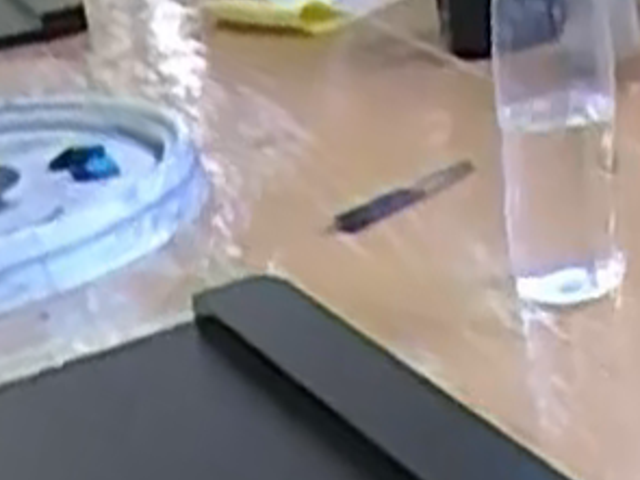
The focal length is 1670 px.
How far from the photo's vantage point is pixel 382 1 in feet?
4.671

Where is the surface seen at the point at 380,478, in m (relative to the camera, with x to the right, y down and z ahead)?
(0.023, 0.092, 0.641)

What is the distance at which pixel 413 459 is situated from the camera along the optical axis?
627mm

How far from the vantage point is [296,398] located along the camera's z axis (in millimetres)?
707

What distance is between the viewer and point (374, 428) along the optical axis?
65.8cm

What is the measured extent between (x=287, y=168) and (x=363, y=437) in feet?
1.839

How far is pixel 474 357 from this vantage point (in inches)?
31.37

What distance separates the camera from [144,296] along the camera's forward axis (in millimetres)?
901

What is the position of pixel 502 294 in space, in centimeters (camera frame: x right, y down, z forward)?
(8.9, 2.7, 81.2)

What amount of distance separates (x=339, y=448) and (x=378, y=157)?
67.0 centimetres

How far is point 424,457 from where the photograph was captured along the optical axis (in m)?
0.624

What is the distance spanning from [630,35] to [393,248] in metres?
0.342

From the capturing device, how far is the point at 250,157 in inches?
51.11

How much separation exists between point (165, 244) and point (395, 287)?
0.140 m

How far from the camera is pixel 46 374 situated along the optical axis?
2.583 feet

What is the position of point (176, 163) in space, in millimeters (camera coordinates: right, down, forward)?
(-84, -45, 1015)
